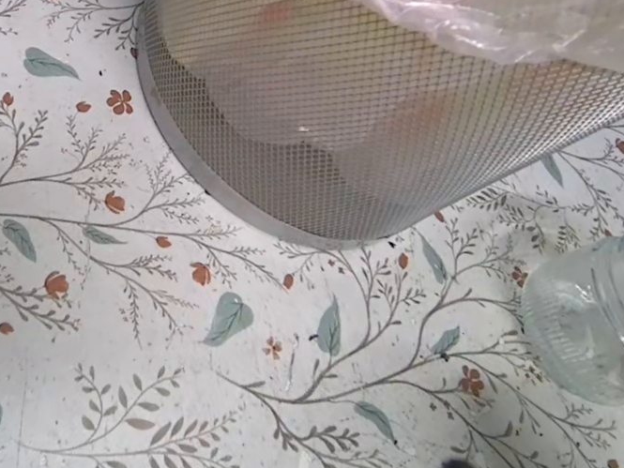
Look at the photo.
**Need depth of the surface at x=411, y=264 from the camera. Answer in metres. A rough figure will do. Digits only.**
0.42

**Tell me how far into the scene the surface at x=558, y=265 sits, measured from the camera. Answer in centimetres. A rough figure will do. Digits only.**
44

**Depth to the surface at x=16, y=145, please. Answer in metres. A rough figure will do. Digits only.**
0.29

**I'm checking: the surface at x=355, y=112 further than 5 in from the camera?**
Yes

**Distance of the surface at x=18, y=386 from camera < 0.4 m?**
Yes

